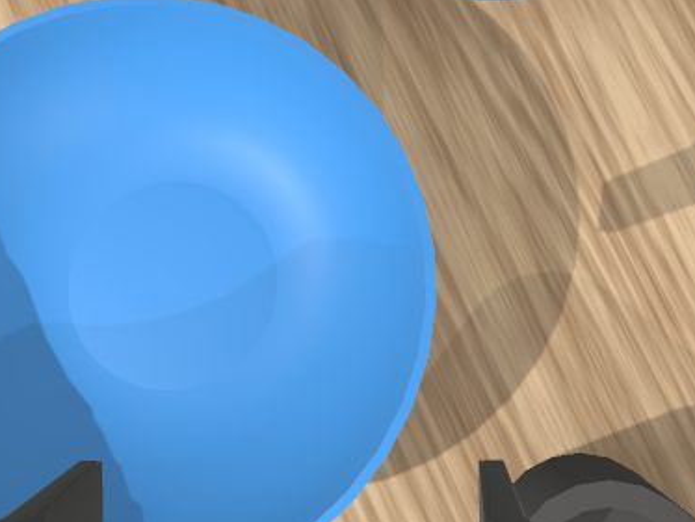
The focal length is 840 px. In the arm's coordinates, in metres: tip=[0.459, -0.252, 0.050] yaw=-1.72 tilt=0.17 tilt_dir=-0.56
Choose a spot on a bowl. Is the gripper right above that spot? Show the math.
Bowl: pixel (132, 290)
Going straight down, the gripper lands at: (328, 407)
Gap right in the picture ≈ -0.065 m
Gap up in the picture ≈ 0.036 m
Picture right, in the arm's axes = (cos(yaw), sin(yaw)) = (cos(-1.72), sin(-1.72)) = (-0.149, -0.989)
Picture up, in the arm's axes = (-sin(yaw), cos(yaw)) = (0.989, -0.149)
Move = gap right × picture right + gap up × picture up = -0.065 × (-0.149, -0.989) + 0.036 × (0.989, -0.149) = (0.045, 0.059) m
New position = tip + move = (0.459, -0.252) + (0.045, 0.059) = (0.504, -0.193) m
Length of the move = √(0.045² + 0.059²) = 0.074 m
Lined up (within 0.02 m)? 0.074 ≥ 0.02, so no
